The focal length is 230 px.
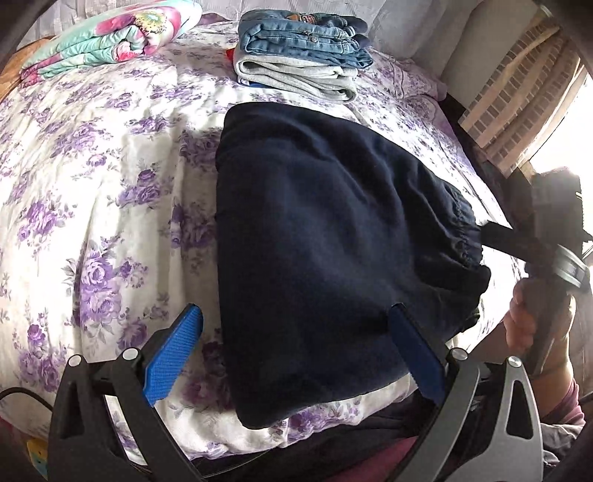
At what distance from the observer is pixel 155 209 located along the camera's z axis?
14.6cm

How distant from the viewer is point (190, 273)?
0.133m

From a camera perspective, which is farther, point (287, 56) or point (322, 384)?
point (287, 56)

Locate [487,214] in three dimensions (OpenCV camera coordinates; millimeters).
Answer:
(490, -74, 420)

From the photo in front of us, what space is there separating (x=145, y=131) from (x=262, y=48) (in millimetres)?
227

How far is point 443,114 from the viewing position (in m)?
0.657

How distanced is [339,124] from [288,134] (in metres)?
0.046

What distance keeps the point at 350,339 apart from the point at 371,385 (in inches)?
1.17

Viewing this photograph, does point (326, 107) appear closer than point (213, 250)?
No

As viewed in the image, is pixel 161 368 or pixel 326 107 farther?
pixel 326 107

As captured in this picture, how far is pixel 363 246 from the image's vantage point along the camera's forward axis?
0.127 metres

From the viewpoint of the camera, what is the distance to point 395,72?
59.8 cm

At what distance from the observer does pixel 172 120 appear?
0.663 ft

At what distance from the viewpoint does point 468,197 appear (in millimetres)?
414

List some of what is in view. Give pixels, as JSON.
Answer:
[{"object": "folded floral blanket", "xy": [104, 41]}, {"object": "bright window", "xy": [565, 139]}, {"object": "flowered bed cover", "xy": [93, 167]}]

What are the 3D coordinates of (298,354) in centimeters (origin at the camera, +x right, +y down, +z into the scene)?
(0.2, 4.7, 8.9)

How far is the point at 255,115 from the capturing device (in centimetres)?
14.6

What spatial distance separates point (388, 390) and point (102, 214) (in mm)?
254
